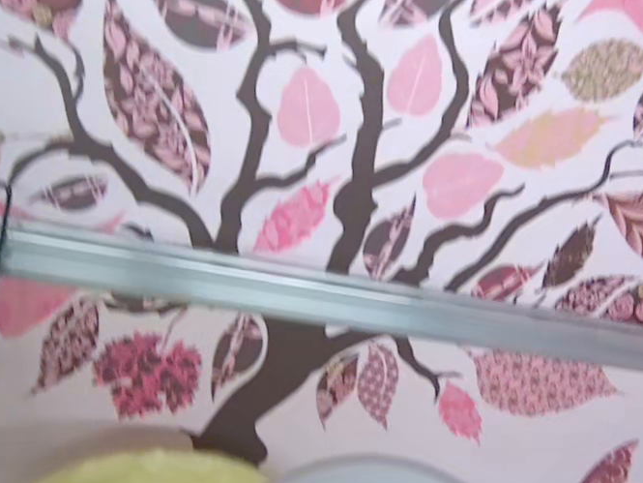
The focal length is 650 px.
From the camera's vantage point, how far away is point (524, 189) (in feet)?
1.719

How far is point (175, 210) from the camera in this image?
48.7 cm

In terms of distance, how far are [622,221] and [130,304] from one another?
0.416 meters

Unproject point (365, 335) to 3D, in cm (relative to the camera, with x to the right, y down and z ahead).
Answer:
(4.0, 7.2, 56.7)

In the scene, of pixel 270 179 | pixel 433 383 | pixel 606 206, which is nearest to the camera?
pixel 270 179

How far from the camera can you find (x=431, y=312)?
51.5 cm

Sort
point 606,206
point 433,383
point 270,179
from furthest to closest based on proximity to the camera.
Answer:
point 433,383 → point 606,206 → point 270,179

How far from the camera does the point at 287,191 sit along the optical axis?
0.494m

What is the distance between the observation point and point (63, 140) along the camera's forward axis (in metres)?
0.452

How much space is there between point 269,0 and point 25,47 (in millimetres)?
160

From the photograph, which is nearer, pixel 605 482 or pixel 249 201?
pixel 249 201

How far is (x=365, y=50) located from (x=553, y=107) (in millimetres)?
159

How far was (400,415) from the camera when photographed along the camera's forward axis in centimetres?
61.4

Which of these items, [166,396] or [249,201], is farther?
[166,396]

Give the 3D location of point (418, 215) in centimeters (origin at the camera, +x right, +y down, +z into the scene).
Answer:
(8.0, -2.2, 52.1)

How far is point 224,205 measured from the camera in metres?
0.491

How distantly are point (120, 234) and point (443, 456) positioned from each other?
14.46 inches

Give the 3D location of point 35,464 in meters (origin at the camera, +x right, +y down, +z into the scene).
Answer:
(-0.232, 0.166, 0.564)

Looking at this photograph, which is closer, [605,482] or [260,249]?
[260,249]

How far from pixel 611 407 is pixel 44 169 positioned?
0.560 meters

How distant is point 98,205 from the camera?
476 millimetres

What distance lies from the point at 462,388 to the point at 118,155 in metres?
0.363

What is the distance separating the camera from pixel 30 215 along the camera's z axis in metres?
0.472
